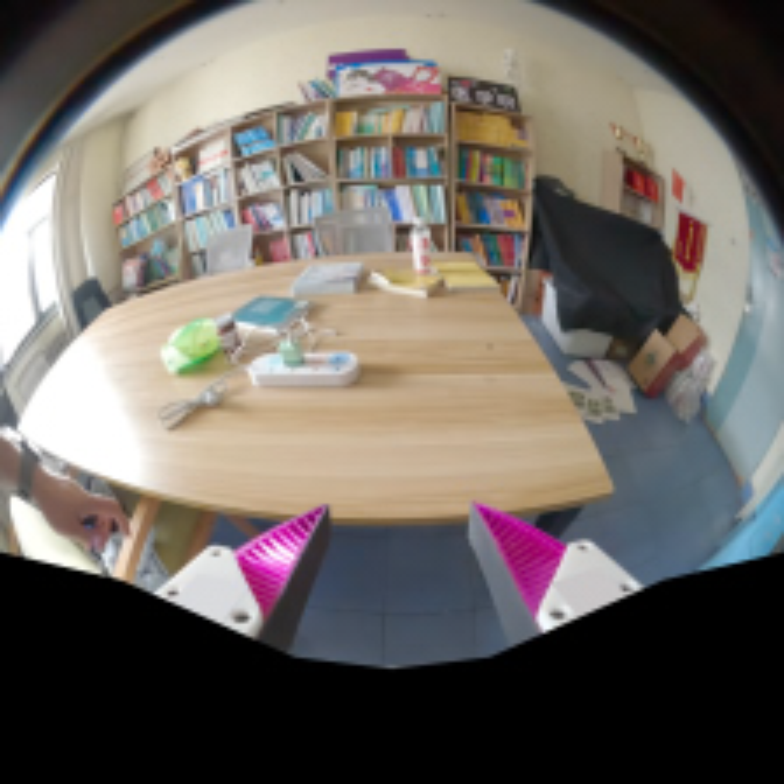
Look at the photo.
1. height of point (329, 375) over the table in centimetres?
It's 2.7cm up.
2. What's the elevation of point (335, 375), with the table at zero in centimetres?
Its height is 2.7cm.
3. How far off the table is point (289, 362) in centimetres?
Its height is 4.0cm.
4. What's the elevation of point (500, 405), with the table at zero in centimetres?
Its height is 0.0cm.
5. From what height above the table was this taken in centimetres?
The camera is at 36.8cm.
